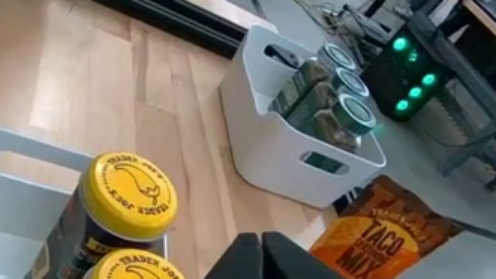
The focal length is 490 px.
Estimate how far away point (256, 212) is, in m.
0.47
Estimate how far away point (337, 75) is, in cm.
51.0
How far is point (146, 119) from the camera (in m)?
0.48
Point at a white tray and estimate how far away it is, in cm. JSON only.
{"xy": [271, 147], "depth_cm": 46.1}
